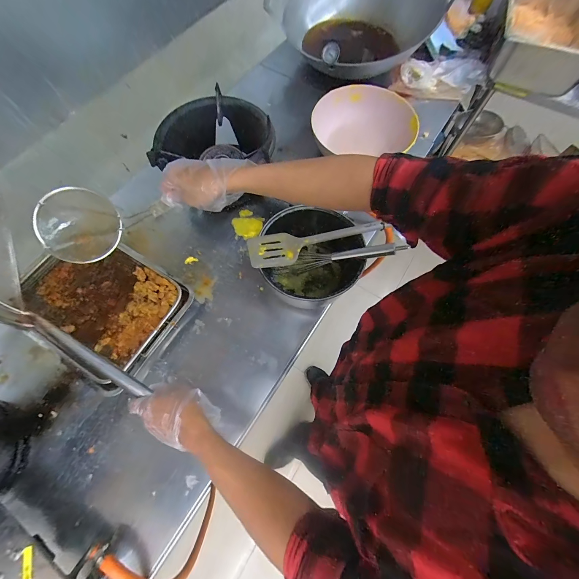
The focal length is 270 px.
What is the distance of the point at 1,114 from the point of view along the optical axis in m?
0.685

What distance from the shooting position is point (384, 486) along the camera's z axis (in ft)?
0.762

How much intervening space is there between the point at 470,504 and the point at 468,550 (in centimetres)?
2.4

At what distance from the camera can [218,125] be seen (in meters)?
0.748

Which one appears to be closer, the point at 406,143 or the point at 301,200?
the point at 301,200

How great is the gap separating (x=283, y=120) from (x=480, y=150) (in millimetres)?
1157

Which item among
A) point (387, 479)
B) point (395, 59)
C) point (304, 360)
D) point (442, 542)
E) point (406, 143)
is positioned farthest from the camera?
point (304, 360)

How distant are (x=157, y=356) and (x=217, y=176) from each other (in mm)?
457

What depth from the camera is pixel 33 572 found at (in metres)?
0.433

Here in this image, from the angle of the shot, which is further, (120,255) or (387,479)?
(120,255)

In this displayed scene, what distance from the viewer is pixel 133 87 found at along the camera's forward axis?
0.904m

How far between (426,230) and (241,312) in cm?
47.9

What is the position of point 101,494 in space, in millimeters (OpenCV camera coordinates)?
(-378, 413, 536)

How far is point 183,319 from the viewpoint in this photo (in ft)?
2.178

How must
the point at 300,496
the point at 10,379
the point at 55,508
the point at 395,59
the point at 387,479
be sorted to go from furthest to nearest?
the point at 395,59
the point at 10,379
the point at 55,508
the point at 300,496
the point at 387,479

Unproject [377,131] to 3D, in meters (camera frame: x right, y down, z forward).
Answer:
(0.314, -0.561, 0.944)

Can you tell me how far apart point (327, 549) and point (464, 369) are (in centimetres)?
23.4

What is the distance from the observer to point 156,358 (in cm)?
63.0

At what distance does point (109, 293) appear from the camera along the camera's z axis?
25.83 inches

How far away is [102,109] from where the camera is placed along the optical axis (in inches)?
34.89

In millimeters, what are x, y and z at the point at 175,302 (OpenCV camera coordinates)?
(-262, 30, 610)

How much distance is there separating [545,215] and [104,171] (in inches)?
49.21

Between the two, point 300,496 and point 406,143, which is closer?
point 300,496
